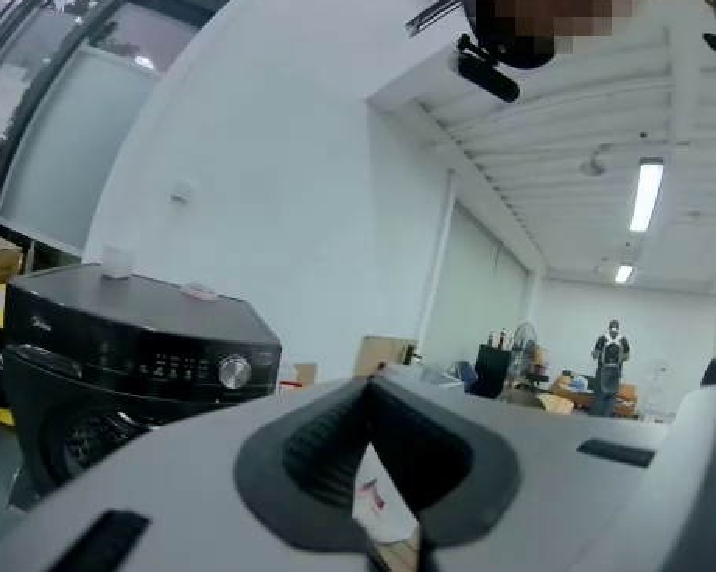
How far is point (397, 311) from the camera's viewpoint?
183.9cm

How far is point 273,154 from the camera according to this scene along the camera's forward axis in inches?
43.90

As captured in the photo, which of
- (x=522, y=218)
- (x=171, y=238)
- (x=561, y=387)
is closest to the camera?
(x=171, y=238)

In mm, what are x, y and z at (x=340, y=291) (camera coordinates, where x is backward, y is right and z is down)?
(-1495, -114, 36)

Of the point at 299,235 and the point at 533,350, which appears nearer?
the point at 299,235

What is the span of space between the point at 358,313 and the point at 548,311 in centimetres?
494.4

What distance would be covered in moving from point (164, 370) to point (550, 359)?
594.8cm

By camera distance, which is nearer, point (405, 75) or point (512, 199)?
point (405, 75)

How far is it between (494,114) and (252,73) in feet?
5.498

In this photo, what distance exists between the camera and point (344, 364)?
159.9 cm

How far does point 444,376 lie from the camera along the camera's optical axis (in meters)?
1.752

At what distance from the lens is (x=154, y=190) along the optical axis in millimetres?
835

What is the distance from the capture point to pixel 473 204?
2.382 meters

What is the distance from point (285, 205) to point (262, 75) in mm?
784

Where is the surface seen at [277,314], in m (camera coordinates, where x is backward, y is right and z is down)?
(-1.279, -0.446, 0.164)

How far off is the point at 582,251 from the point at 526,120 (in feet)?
9.963

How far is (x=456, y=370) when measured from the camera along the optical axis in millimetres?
2302

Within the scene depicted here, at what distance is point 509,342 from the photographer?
255.5 centimetres

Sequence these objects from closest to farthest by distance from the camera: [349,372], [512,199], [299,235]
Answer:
[299,235] → [349,372] → [512,199]

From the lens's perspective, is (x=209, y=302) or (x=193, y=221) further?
(x=193, y=221)

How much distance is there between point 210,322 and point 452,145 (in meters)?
2.267

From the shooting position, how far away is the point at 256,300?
3.939 ft

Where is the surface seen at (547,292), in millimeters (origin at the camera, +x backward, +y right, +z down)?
(-4368, 4177, 231)
